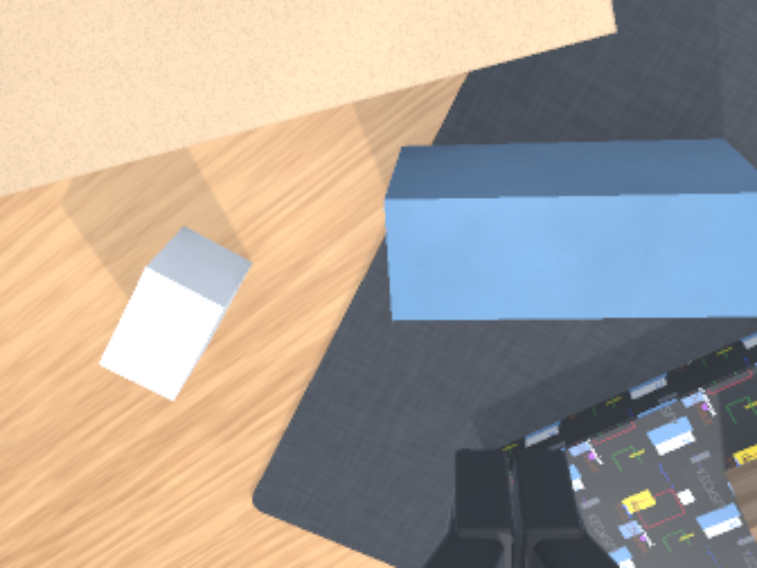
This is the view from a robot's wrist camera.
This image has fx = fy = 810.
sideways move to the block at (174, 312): Left 5 in
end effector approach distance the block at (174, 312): 7 in
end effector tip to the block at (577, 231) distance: 6 in
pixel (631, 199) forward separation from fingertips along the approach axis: 6 in
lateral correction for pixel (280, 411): Left
